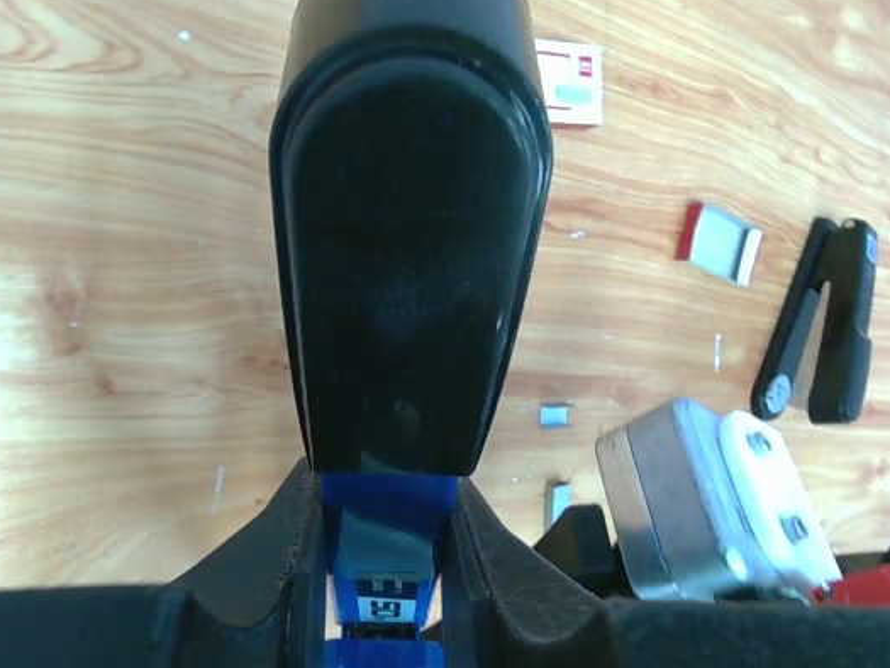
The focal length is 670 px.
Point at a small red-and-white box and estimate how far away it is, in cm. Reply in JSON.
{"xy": [570, 66], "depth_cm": 33.4}
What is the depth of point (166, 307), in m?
0.271
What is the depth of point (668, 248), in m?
0.411
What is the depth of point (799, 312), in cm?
48.0
